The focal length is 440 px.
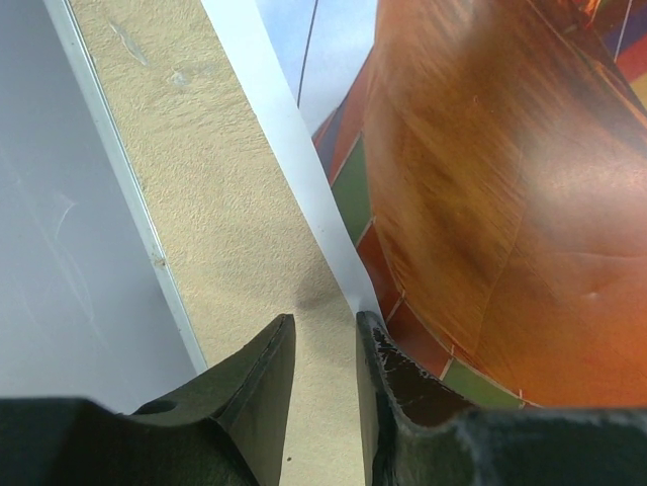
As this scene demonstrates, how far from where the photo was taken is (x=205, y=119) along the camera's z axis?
132 millimetres

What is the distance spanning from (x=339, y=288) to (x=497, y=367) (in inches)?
2.28

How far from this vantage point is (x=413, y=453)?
0.151 ft

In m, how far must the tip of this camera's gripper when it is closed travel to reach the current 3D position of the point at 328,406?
0.055

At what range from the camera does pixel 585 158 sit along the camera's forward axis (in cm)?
9.9

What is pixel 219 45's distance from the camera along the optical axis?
0.119m

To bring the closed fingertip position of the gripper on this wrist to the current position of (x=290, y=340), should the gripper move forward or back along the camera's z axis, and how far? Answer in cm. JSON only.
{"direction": "back", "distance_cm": 2.2}

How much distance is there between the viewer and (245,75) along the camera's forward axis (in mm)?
121

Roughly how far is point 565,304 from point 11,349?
7.95 inches

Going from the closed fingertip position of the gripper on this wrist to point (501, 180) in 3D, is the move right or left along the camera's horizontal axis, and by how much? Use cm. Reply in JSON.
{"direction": "right", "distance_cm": 4.5}

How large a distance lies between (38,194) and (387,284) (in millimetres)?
146

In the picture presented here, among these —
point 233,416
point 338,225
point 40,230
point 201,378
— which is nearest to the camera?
point 233,416

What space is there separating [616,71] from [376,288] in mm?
85

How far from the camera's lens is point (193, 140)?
0.138 meters

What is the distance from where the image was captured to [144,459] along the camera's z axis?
43 millimetres

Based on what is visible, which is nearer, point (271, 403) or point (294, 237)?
point (271, 403)

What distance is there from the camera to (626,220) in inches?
4.01

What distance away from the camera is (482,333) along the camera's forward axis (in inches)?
5.23

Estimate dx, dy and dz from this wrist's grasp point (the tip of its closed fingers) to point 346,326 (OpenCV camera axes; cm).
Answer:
(0.7, 0.4, 0.8)

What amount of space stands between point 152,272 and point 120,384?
5.7 cm

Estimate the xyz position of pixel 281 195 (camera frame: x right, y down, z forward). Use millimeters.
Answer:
(-13, -15, 137)

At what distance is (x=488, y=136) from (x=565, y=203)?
0.085ft

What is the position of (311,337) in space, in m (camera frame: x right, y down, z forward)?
(-0.004, 0.036, 0.165)

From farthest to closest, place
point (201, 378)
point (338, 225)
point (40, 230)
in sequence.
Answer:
point (40, 230) → point (338, 225) → point (201, 378)

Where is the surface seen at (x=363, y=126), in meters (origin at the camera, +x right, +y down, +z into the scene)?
(0.011, -0.031, 0.116)

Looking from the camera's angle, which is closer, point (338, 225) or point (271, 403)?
point (271, 403)
